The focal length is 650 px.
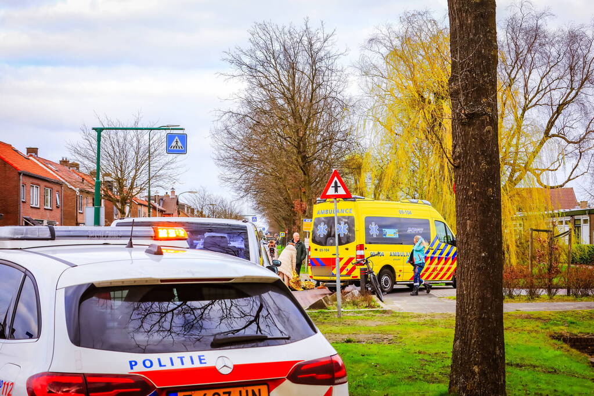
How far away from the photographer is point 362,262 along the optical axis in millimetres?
18469

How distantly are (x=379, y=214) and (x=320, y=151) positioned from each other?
50.7ft

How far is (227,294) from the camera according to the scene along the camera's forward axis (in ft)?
10.6

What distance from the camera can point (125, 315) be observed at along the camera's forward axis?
9.67 ft

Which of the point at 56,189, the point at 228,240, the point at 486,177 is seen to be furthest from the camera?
the point at 56,189

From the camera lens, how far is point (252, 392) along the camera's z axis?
2967mm

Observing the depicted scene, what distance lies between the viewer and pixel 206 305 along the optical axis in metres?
3.14

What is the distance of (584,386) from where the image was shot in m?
6.69

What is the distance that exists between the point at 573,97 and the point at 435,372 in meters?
22.3

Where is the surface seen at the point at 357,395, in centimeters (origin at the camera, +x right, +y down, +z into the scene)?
(58, 189, 625)

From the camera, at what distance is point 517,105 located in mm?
23656

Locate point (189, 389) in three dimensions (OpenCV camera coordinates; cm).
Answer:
(-47, 83, 284)

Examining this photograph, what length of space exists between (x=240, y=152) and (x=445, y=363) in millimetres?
28478

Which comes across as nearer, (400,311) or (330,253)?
(400,311)

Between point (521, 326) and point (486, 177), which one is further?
point (521, 326)

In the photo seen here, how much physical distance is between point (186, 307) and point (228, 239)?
5480 millimetres

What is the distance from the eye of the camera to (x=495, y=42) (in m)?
5.86

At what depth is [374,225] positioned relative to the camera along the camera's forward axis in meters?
20.4

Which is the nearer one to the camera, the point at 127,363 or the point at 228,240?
the point at 127,363

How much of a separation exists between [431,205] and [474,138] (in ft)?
60.4

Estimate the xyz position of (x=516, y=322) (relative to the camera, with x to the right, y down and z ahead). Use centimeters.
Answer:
(373, 212, 1111)

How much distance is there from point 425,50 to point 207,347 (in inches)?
839

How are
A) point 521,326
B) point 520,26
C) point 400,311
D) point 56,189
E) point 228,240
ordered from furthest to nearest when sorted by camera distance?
point 56,189 → point 520,26 → point 400,311 → point 521,326 → point 228,240
